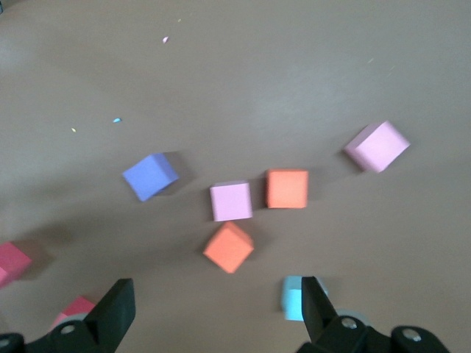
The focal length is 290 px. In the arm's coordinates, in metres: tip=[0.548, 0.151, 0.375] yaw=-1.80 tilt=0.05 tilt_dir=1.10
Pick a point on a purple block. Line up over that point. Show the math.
Purple block: at (229, 196)
Going straight down, the gripper lands at: (238, 193)
Offset right in the picture ≈ -0.015 m
Offset up in the picture ≈ -0.006 m
Picture right, in the arm's axes = (cos(yaw), sin(yaw)) = (cos(-1.80), sin(-1.80)) = (-0.227, -0.974)
Picture up, in the arm's axes = (-sin(yaw), cos(yaw)) = (0.974, -0.227)
Move = offset right × picture right + offset up × picture up = -0.015 × (-0.227, -0.974) + (-0.006) × (0.974, -0.227) = (-0.002, 0.016) m
Target = tip + move = (0.548, 0.151) + (-0.002, 0.016) = (0.546, 0.167) m
Distance to move = √((-0.002)² + 0.016²) = 0.016 m
Lined up before the move (within 0.02 m)? 0.016 < 0.02, so yes
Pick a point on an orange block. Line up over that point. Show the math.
Orange block: at (231, 244)
Going straight down, the gripper lands at: (238, 193)
Offset right in the picture ≈ -0.015 m
Offset up in the picture ≈ -0.091 m
Picture right, in the arm's axes = (cos(yaw), sin(yaw)) = (cos(-1.80), sin(-1.80)) = (-0.227, -0.974)
Picture up, in the arm's axes = (-sin(yaw), cos(yaw)) = (0.974, -0.227)
Move = offset right × picture right + offset up × picture up = -0.015 × (-0.227, -0.974) + (-0.091) × (0.974, -0.227) = (-0.085, 0.035) m
Target = tip + move = (0.548, 0.151) + (-0.085, 0.035) = (0.463, 0.186) m
Distance to move = √((-0.085)² + 0.035²) = 0.092 m
Lined up before the move (within 0.02 m)? 0.092 ≥ 0.02, so no
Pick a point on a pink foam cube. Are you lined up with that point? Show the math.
Pink foam cube: at (380, 143)
Going straight down, the gripper lands at: (238, 193)
Offset right in the picture ≈ 0.235 m
Offset up in the picture ≈ 0.079 m
Picture right, in the arm's axes = (cos(yaw), sin(yaw)) = (cos(-1.80), sin(-1.80)) = (-0.227, -0.974)
Picture up, in the arm's axes = (-sin(yaw), cos(yaw)) = (0.974, -0.227)
Move = offset right × picture right + offset up × picture up = 0.235 × (-0.227, -0.974) + 0.079 × (0.974, -0.227) = (0.024, -0.247) m
Target = tip + move = (0.548, 0.151) + (0.024, -0.247) = (0.572, -0.096) m
Distance to move = √(0.024² + (-0.247)²) = 0.248 m
Lined up (within 0.02 m)? 0.248 ≥ 0.02, so no
